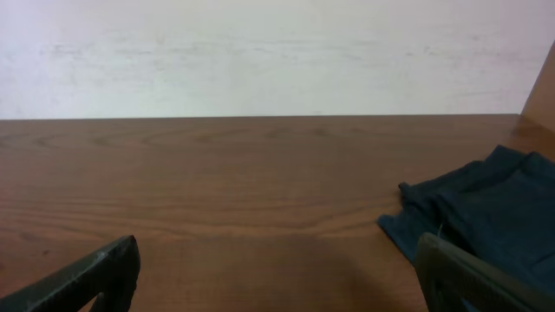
Operator: Should you shift left or right to be lined up with the navy cloth at pixel 484,206?
Robot: right
Operator: How far ahead of your fingertips is the navy cloth at pixel 484,206, counting only the way the gripper faces? Roughly is fine. Spell it out.
Robot: twenty-one centimetres
